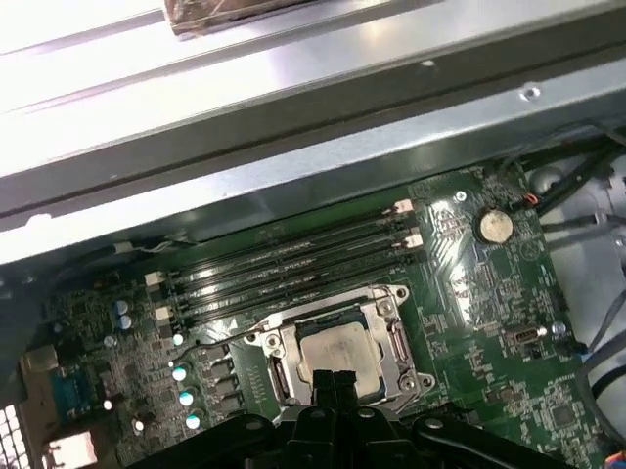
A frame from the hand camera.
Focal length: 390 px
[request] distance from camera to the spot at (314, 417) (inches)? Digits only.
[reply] 4.3
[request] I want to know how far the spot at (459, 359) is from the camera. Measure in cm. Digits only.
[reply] 23.4
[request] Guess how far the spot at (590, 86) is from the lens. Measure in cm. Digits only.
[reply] 9.0
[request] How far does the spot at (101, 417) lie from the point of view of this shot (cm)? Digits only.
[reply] 21.5
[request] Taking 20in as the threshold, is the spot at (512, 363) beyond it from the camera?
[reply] No
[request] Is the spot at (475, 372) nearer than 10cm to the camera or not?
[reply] No
